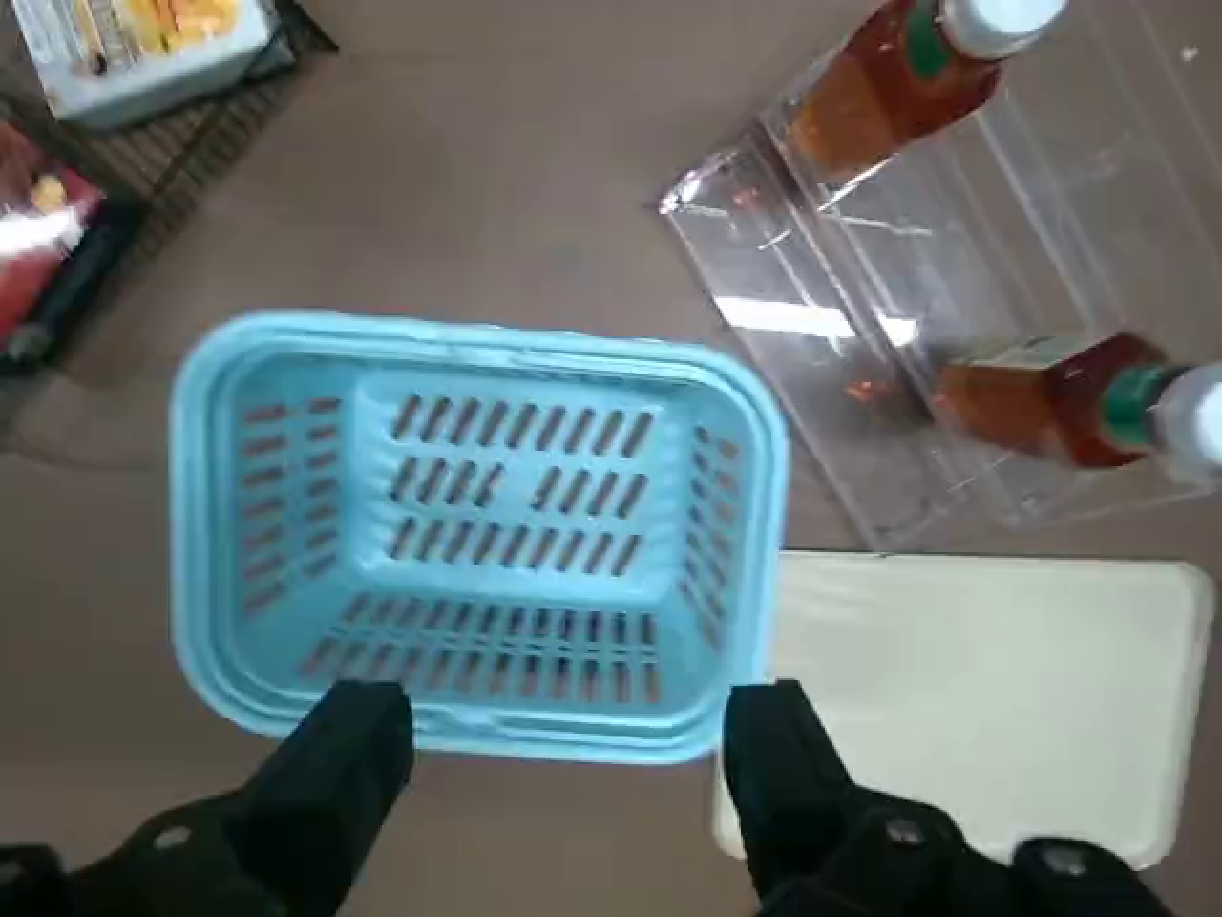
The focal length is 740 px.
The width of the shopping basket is 0.323 m.
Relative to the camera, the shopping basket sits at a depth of 0.575 m.
